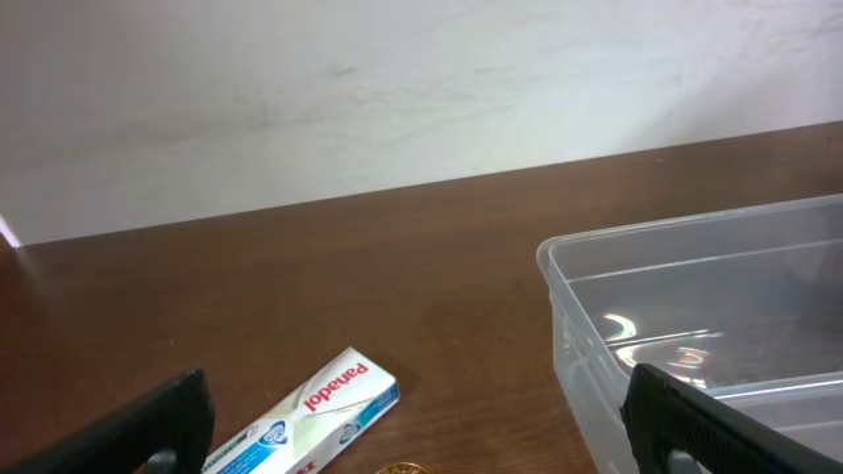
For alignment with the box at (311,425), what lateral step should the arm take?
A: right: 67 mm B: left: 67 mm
B
